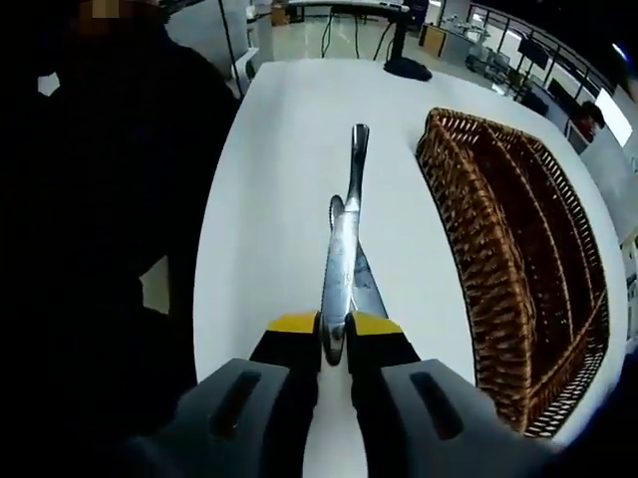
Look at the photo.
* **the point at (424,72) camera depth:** 32 centimeters
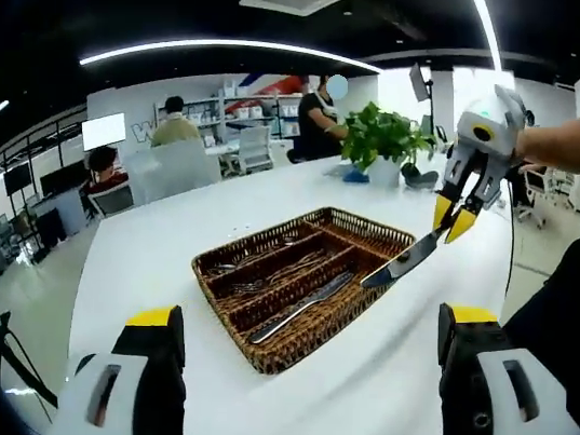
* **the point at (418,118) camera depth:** 420 centimeters
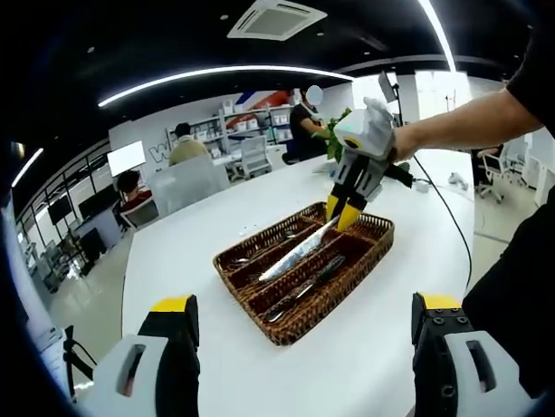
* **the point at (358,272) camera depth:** 30 centimeters
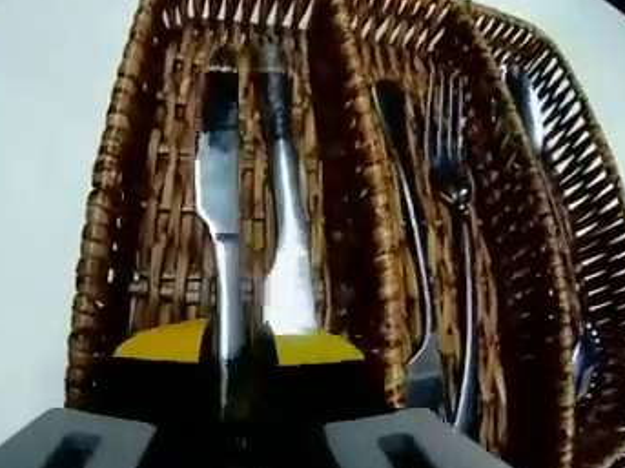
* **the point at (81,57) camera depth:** 16 centimeters
